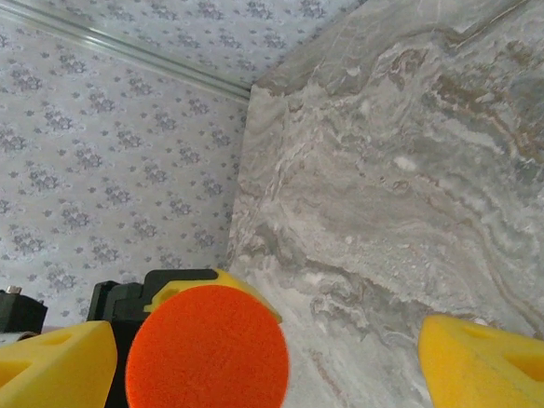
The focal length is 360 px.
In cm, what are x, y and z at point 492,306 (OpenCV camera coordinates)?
(17.7, 8.3, 29.5)

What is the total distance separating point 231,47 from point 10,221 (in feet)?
1.690

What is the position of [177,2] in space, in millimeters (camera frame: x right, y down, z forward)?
(-159, -339, 598)

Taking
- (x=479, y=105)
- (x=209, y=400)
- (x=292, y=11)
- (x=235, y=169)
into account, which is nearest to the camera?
(x=209, y=400)

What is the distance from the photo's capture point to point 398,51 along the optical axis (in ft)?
1.439

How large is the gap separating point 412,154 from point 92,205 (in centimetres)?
58.1

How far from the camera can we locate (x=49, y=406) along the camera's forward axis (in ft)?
0.220

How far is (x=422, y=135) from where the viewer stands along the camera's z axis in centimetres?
38.5

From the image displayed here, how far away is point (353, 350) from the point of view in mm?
410

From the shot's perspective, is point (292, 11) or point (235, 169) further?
point (235, 169)

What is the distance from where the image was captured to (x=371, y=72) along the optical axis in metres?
0.475

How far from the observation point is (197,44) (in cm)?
71.4

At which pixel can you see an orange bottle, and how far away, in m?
[207,353], 0.112 m

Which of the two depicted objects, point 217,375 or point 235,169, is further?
point 235,169

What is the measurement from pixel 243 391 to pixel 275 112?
62.2 centimetres

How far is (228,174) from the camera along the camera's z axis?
2.756 feet

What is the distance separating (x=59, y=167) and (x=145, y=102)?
0.704 ft

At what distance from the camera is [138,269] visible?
72.5cm
